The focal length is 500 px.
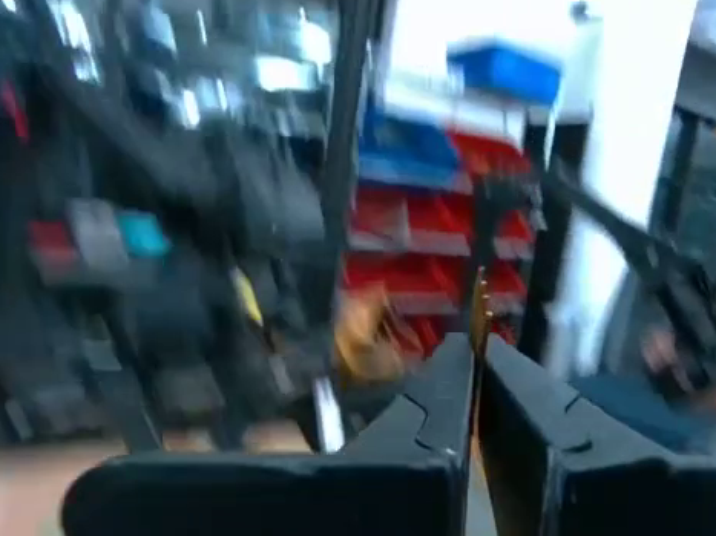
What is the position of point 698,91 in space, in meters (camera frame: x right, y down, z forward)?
(2.195, -1.147, 2.964)

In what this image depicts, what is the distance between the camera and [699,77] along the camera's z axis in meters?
2.95

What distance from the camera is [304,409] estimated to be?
71.4 cm

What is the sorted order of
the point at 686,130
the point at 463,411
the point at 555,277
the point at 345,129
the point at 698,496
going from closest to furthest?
the point at 698,496 → the point at 463,411 → the point at 345,129 → the point at 555,277 → the point at 686,130

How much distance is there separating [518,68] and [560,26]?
30.5 centimetres

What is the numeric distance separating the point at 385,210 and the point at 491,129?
700mm

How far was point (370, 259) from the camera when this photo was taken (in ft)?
7.58

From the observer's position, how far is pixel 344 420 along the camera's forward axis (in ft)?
2.47

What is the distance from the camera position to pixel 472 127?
239.9 centimetres

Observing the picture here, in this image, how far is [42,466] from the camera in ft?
1.85

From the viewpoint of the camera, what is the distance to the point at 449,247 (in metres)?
2.38

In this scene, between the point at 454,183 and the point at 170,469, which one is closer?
the point at 170,469

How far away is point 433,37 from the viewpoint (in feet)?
7.50

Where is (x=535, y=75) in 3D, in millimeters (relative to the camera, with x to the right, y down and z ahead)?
(898, -972, 2417)

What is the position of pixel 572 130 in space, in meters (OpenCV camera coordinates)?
(1.115, -0.714, 2.469)

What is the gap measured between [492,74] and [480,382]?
2550mm

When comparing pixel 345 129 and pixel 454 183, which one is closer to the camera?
pixel 345 129

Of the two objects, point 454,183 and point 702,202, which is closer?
point 454,183

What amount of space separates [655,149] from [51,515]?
2739 mm

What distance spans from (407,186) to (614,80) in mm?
1205

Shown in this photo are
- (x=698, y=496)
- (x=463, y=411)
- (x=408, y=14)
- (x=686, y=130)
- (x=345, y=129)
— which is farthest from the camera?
(x=686, y=130)

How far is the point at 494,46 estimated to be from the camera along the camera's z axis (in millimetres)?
2349

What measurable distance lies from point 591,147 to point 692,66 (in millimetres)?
1251
